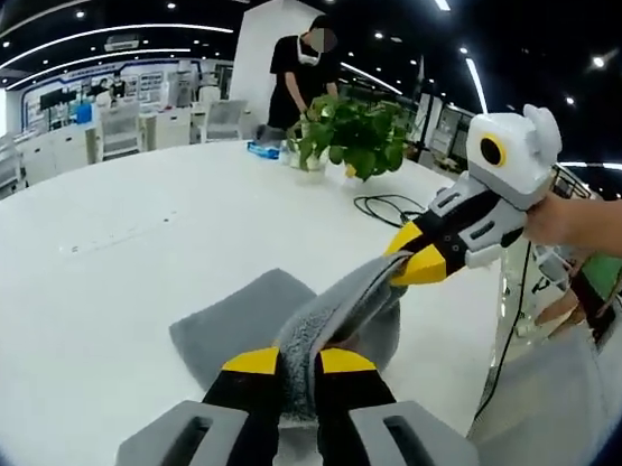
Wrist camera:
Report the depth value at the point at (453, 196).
about 19.4cm

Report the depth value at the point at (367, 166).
about 60.7cm

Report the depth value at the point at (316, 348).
about 10.5cm

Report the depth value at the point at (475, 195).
about 18.0cm

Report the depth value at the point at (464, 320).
about 33.1cm

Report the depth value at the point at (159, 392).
about 15.8cm

